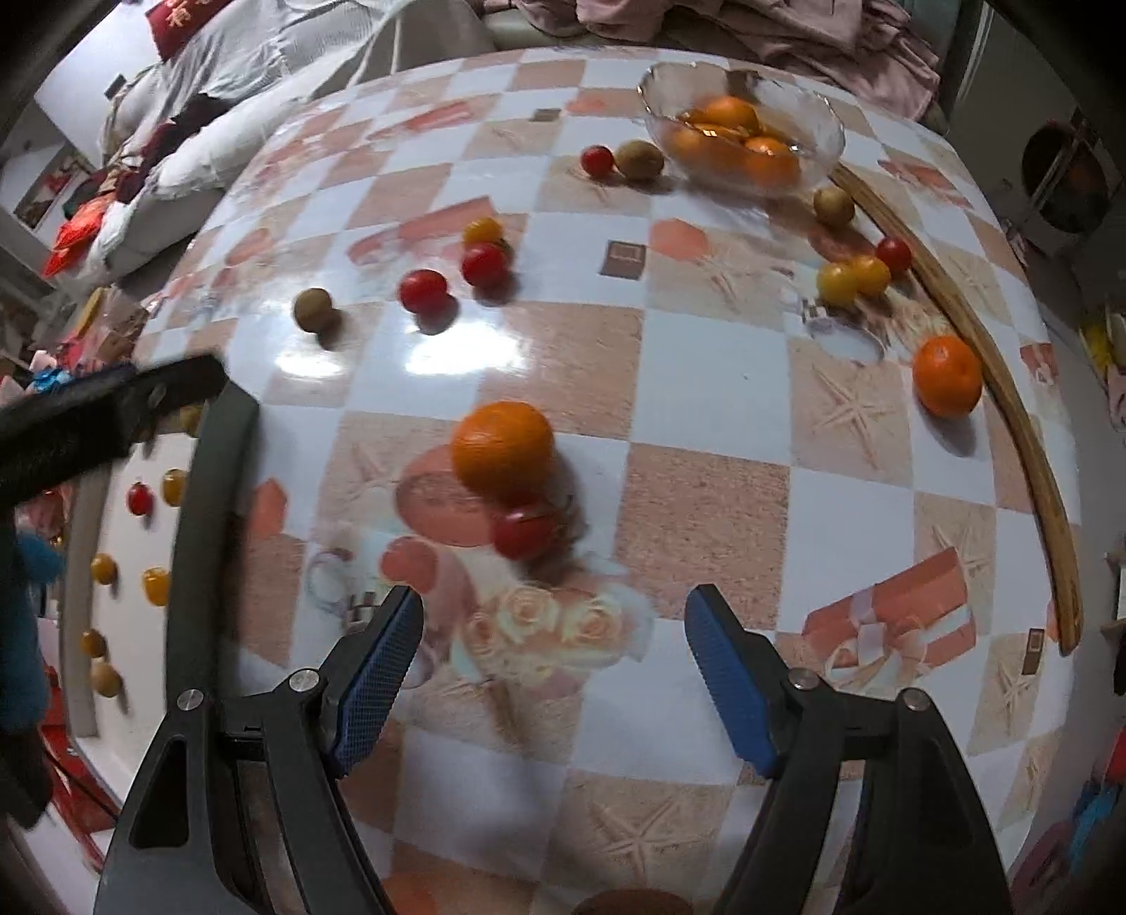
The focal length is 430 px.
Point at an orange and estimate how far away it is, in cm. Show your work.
Position in the image: (502, 449)
Edge pixels: (453, 437), (551, 461)
Span in the image = sqrt((551 - 453)^2 + (461 - 437)^2) = 101 px
Physical span: about 3.5 cm
Depth = focal length * physical span / span in the image = 430 * 3.5 / 101 = 14.9 cm
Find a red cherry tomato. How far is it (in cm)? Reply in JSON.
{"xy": [483, 264], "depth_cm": 17.9}
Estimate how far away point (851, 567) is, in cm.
13.8
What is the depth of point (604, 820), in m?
0.127
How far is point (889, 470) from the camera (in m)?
0.145
